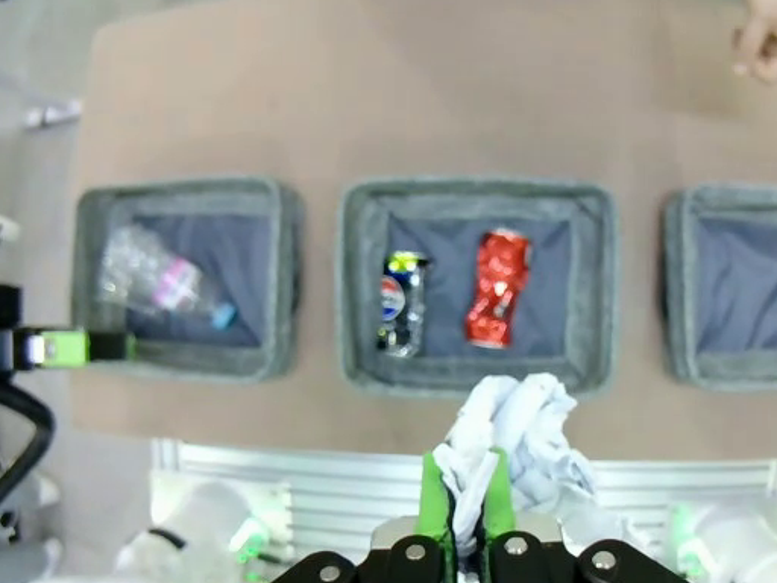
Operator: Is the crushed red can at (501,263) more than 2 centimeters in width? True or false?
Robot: true
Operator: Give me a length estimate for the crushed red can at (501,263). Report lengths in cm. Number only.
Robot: 12.6
